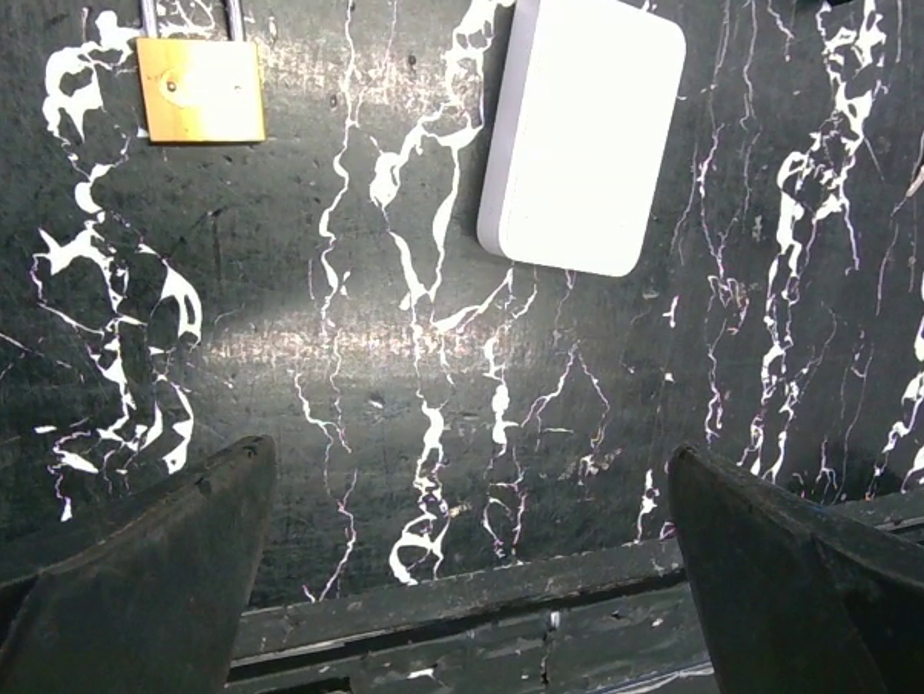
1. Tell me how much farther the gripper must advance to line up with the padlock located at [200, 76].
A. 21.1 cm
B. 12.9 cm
B. 12.9 cm
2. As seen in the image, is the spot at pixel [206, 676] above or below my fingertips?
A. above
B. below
B. below
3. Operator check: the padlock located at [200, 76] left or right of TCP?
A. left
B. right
A. left
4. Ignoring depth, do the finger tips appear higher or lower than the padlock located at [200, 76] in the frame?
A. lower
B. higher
A. lower
